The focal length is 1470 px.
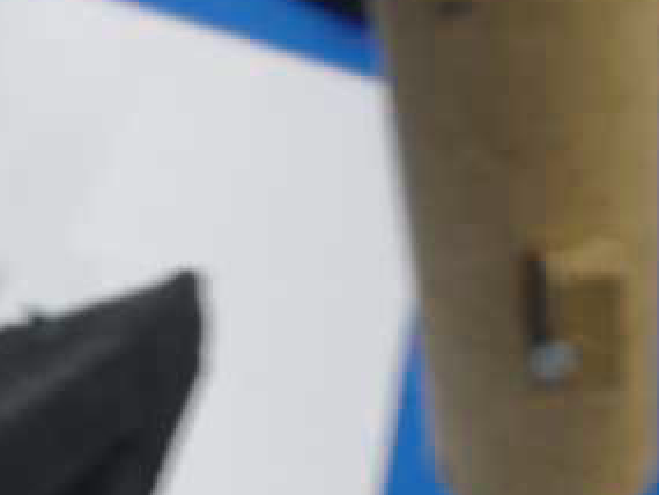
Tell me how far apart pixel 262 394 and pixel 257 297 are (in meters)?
0.052

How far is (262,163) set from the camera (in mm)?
624

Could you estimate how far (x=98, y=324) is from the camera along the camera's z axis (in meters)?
0.141

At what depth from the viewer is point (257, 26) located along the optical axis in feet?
2.349

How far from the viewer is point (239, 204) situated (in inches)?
23.48

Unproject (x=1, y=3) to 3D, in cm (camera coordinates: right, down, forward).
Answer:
(-14.6, -10.9, 66.9)

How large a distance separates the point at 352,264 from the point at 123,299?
17.03 inches

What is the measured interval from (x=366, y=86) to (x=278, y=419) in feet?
0.776

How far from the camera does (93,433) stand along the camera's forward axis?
0.134 metres

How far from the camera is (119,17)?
2.252 ft

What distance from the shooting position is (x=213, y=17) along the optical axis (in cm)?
71.1

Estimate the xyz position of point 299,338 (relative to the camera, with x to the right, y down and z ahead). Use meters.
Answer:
(-0.011, 0.033, 0.541)

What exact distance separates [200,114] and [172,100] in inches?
0.55

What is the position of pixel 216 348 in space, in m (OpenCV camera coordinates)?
(-0.040, 0.036, 0.526)

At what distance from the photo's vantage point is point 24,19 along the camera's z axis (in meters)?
0.663

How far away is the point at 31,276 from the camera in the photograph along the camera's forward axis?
19.80 inches

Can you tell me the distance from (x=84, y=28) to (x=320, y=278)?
182mm
